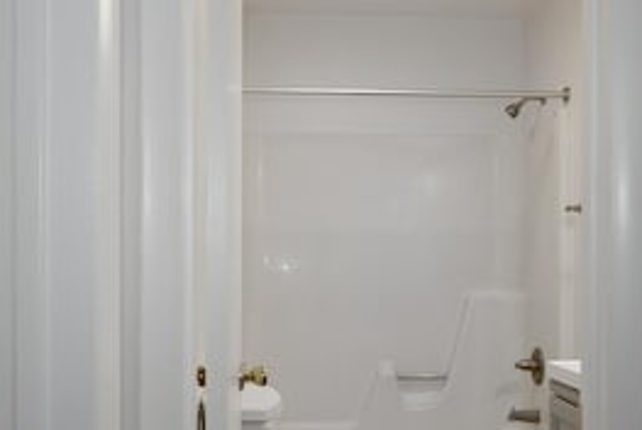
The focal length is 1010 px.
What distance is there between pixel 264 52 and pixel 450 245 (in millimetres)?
1308

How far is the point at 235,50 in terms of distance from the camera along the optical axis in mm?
1938

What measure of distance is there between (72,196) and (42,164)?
0.05 metres

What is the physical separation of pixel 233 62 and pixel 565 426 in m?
1.25

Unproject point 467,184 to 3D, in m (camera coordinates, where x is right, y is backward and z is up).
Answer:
(0.71, -4.91, 0.14)

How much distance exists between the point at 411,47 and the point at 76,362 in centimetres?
401

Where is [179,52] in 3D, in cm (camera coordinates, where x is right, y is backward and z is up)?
(-21, -151, 24)

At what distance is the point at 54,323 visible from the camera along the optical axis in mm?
1289

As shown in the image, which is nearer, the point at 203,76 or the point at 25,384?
the point at 25,384

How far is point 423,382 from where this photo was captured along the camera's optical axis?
191 inches

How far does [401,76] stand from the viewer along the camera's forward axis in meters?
5.08

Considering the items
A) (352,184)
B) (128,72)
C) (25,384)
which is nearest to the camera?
(25,384)

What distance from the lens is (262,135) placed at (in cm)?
492

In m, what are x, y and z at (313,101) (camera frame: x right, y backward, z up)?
(-0.04, -4.96, 0.54)

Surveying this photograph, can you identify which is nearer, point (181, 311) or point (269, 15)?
point (181, 311)

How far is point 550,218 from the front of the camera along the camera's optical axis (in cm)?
457

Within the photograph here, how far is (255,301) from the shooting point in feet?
16.0

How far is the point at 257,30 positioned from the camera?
505 centimetres

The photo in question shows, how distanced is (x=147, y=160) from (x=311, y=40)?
3.65 meters

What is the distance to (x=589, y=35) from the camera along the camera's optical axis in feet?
5.02

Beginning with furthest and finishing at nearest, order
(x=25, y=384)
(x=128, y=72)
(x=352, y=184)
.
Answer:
(x=352, y=184) → (x=128, y=72) → (x=25, y=384)

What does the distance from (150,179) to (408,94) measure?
2.96 metres
